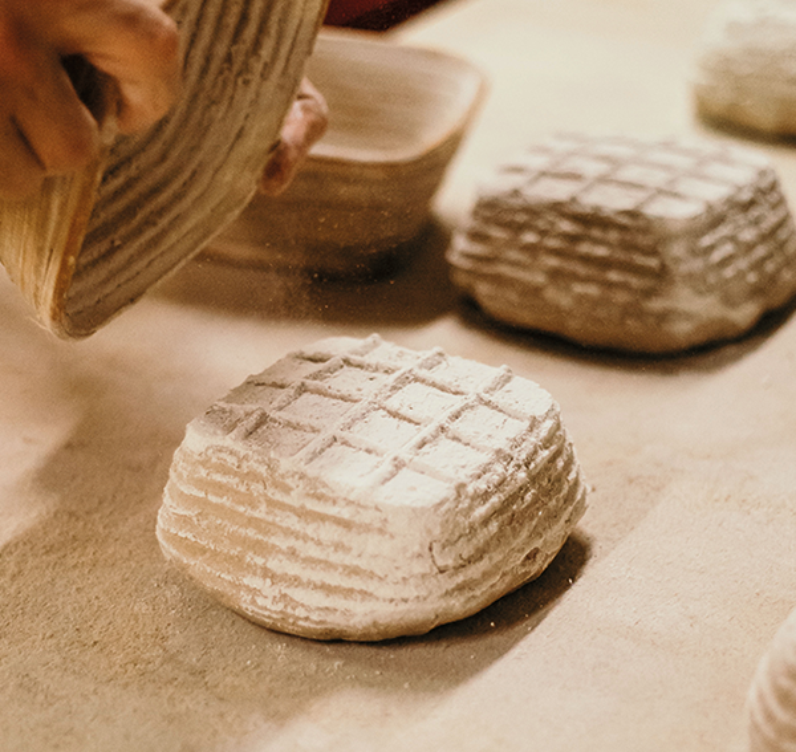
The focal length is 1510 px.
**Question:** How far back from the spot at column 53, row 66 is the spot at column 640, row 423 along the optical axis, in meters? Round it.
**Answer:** Approx. 0.30 m.

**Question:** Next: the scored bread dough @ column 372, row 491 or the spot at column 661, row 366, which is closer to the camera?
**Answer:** The scored bread dough @ column 372, row 491.

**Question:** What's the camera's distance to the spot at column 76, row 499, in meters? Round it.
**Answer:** Approx. 0.90 m.

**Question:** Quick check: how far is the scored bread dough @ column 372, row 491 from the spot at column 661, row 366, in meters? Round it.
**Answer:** Approx. 0.35 m.

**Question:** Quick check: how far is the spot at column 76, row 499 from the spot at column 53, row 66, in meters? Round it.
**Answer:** Approx. 0.31 m.

